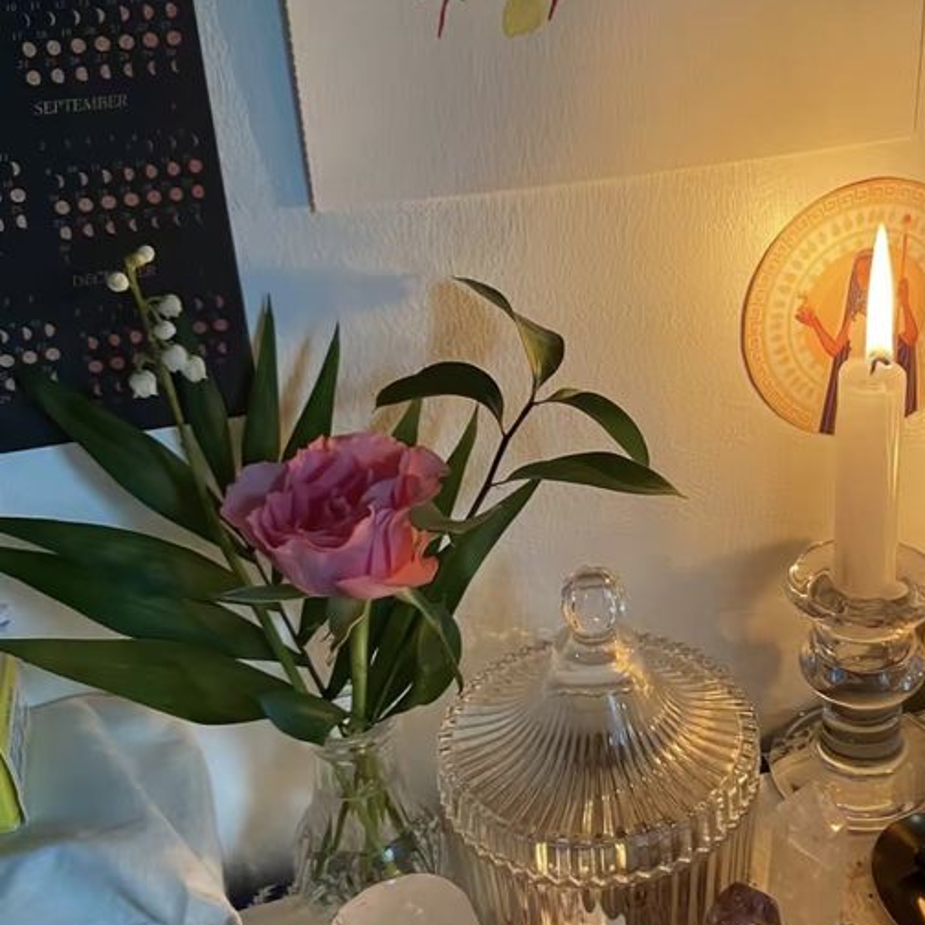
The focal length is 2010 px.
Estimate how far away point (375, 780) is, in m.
0.62
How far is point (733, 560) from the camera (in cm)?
67.9
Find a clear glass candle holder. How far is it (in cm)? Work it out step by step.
Location: (865, 692)
Endpoints: (832, 542), (865, 828)
Apparent size = √((865 - 832)² + (828 - 542)²) = 288 px
Actual size ≈ 9.6 cm
Distance from the camera = focal length × actual size / apparent size = 2010 × 9.6 / 288 = 67.0 cm
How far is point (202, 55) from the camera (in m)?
0.55
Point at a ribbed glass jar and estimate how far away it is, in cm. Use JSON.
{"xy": [599, 795], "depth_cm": 59.7}
